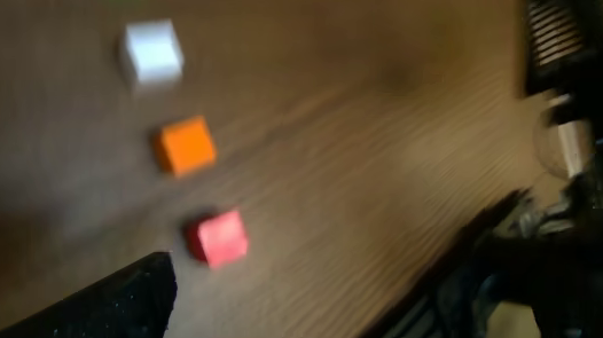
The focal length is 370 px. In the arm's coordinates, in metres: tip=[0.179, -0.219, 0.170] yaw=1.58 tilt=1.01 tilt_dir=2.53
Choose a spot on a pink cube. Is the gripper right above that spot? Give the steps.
Pink cube: at (220, 236)
Spot straight below the gripper: (165, 255)
Error right in the picture ≈ 0.024 m
Error up in the picture ≈ 0.013 m
Picture right, in the arm's axes = (cos(yaw), sin(yaw)) = (cos(1.58), sin(1.58)) = (-0.009, 1.000)
Picture up, in the arm's axes = (-sin(yaw), cos(yaw)) = (-1.000, -0.009)
Move = error right × picture right + error up × picture up = 0.024 × (-0.009, 1.000) + 0.013 × (-1.000, -0.009) = (-0.013, 0.024) m
Goal = tip + move = (0.179, -0.219) + (-0.013, 0.024) = (0.166, -0.195) m
Distance to move = √((-0.013)² + 0.024²) = 0.027 m
Lined up (within 0.02 m)? 0.027 ≥ 0.02, so no
